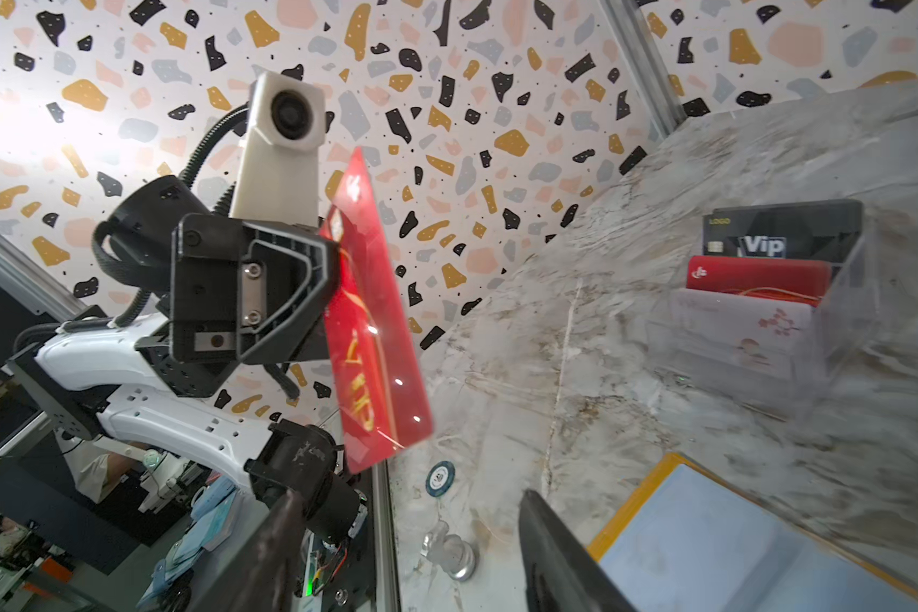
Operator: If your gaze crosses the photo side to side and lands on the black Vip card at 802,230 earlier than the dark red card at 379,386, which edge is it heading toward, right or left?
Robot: Left
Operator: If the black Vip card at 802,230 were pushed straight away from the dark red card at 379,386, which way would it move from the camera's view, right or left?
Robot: Right
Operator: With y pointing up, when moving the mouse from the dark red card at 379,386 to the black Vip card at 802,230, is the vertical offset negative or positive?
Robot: Positive
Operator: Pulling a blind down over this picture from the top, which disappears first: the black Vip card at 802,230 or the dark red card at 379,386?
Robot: The black Vip card
